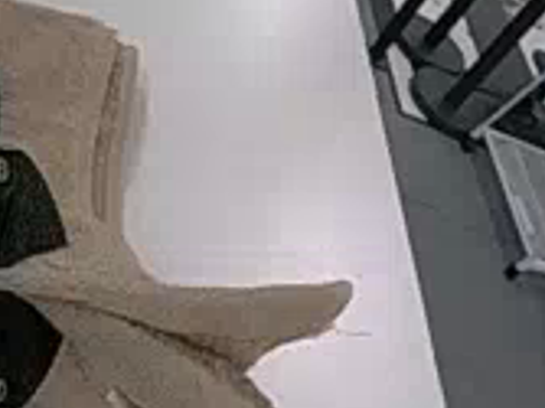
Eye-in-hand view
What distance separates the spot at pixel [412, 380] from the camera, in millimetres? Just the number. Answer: 419
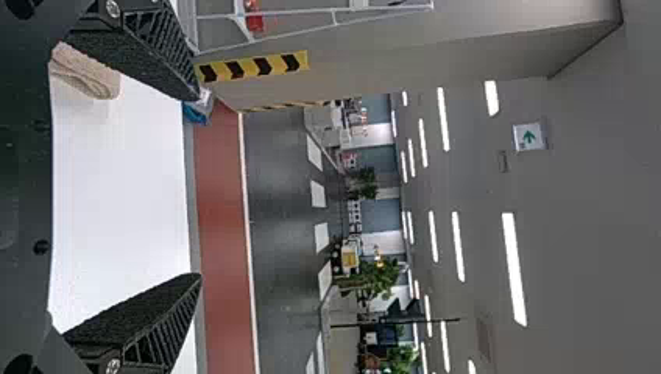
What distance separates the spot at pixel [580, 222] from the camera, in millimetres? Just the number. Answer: 2585
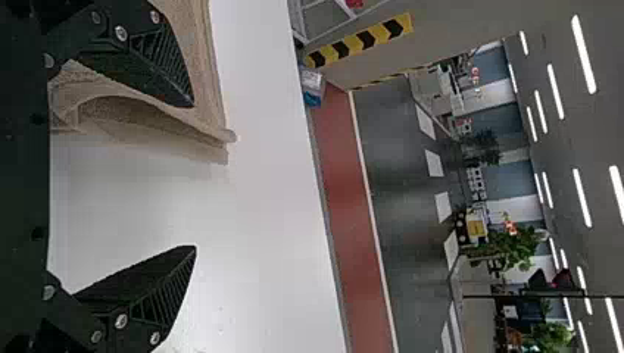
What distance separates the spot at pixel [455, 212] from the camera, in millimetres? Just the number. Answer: 8896
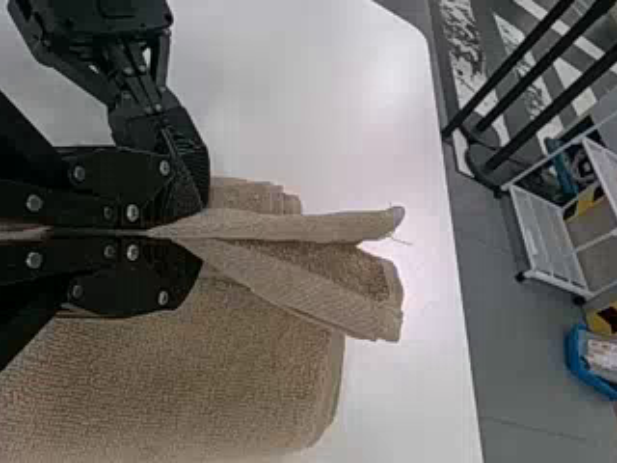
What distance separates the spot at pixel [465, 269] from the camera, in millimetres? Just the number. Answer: 1706
